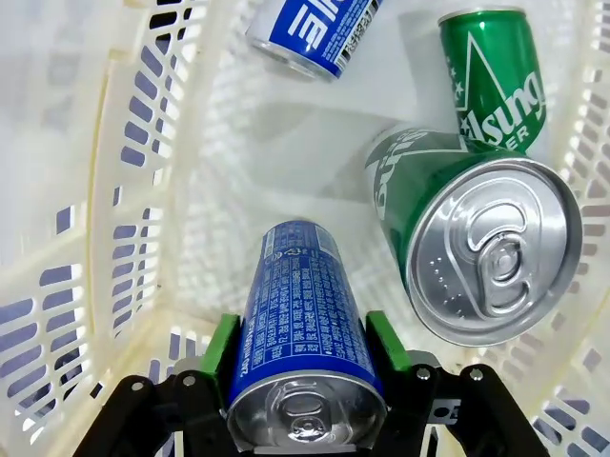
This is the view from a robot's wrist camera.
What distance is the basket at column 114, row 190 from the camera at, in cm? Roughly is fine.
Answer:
Roughly 14 cm from the viewpoint.
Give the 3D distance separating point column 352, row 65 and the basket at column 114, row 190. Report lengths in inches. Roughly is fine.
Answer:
About 6 in.
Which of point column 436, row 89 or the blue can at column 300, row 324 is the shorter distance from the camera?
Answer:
The blue can at column 300, row 324, I think.
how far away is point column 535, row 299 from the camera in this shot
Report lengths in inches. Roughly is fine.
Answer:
Its depth is about 3 in.
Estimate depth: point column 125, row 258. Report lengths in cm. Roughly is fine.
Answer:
Looks like 17 cm.
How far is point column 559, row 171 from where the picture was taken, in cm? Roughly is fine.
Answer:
Maybe 18 cm.
